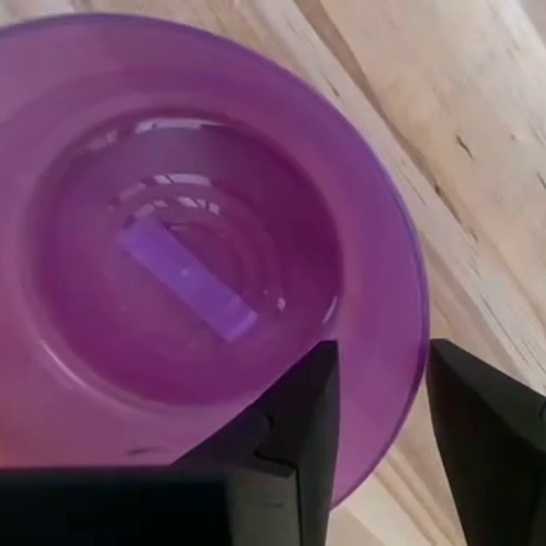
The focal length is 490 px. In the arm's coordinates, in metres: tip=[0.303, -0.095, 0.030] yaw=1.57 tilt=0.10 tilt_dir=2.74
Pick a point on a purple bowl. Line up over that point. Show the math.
Purple bowl: at (190, 408)
Where the gripper would land: (370, 298)
Error right in the image ~ -0.058 m
Error up in the image ~ -0.036 m
Image right, in the arm's axes = (cos(yaw), sin(yaw)) = (cos(1.57), sin(1.57)) = (0.001, 1.000)
Image up, in the arm's axes = (-sin(yaw), cos(yaw)) = (-1.000, 0.001)
Move = error right * image right + error up * image up = -0.058 * (0.001, 1.000) + (-0.036) * (-1.000, 0.001) = (0.036, -0.058) m
New position = tip + move = (0.303, -0.095) + (0.036, -0.058) = (0.339, -0.153) m
Length of the move = sqrt(0.036**2 + (-0.058)**2) = 0.068 m
Lined up to begin with (within 0.02 m)? 0.068 >= 0.02, so no
